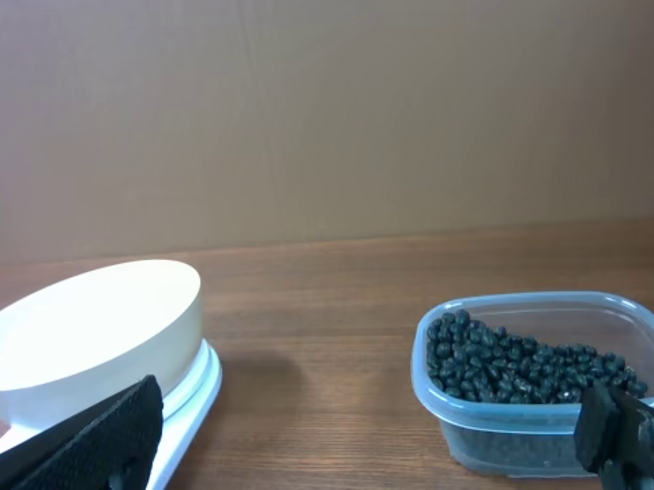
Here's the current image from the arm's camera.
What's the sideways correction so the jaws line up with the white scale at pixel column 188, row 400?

Best guess: 14.8 centimetres left.

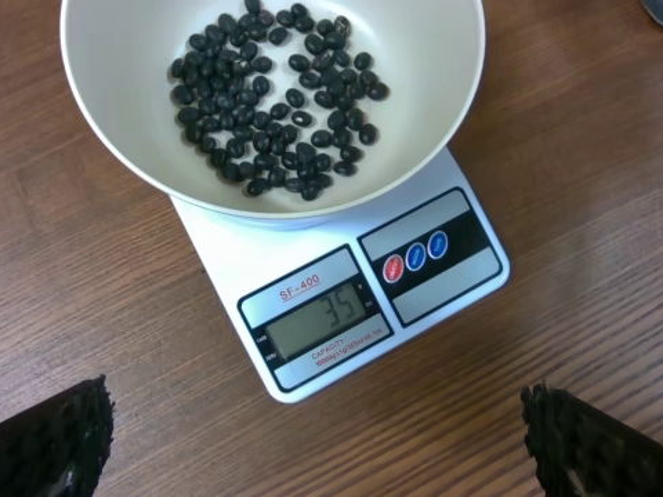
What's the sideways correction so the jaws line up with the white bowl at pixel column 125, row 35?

Best guess: 9.4 centimetres left.

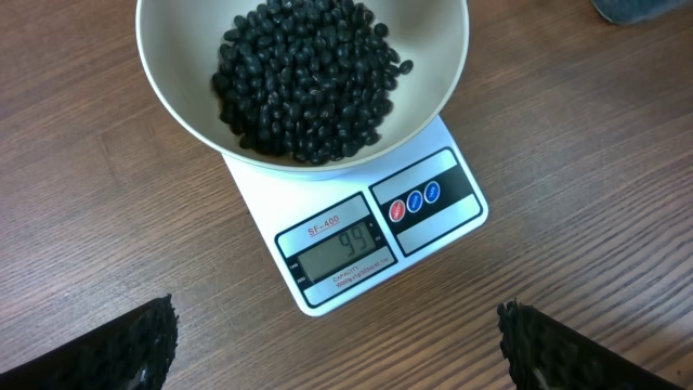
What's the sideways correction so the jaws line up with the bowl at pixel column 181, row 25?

Best guess: 9.6 centimetres left.

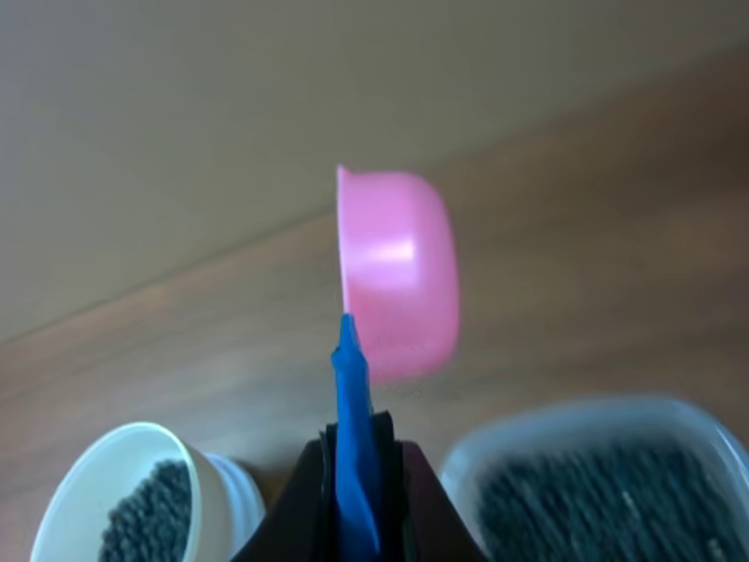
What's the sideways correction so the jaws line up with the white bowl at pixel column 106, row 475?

Best guess: 22.2 centimetres left.

